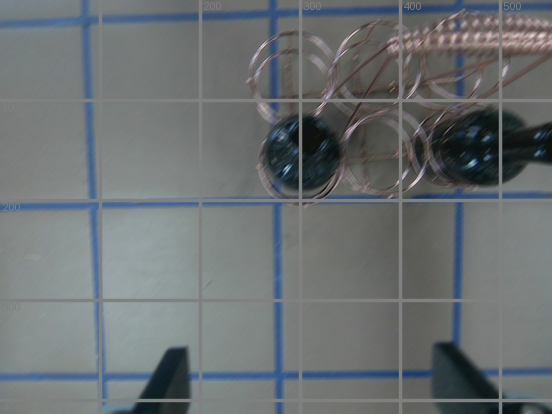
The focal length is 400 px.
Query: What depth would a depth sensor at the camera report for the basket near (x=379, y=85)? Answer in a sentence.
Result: Looking through the camera, the basket near (x=379, y=85) is about 0.511 metres away.
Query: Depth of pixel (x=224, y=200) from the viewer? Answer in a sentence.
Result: The camera depth at pixel (x=224, y=200) is 0.529 metres.
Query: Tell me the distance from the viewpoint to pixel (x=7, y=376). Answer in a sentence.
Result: Seen from the camera, pixel (x=7, y=376) lies at a depth of 0.554 metres.
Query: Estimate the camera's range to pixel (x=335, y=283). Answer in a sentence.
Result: The camera depth at pixel (x=335, y=283) is 0.535 metres.
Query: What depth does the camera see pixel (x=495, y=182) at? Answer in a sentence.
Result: The range from the camera to pixel (x=495, y=182) is 0.361 metres.
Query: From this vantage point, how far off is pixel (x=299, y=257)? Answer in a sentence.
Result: The camera sees pixel (x=299, y=257) at a depth of 0.533 metres.
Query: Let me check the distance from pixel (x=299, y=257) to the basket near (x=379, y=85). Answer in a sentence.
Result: A string stretched from pixel (x=299, y=257) to the basket near (x=379, y=85) would measure 0.247 metres.
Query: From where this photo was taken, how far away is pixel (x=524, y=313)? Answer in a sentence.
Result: Measured from the camera, pixel (x=524, y=313) is 0.532 metres away.
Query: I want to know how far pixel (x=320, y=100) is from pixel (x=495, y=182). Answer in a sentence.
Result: The distance from pixel (x=320, y=100) to pixel (x=495, y=182) is 0.241 metres.
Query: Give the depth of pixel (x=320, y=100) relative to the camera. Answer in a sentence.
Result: The range from the camera to pixel (x=320, y=100) is 0.518 metres.
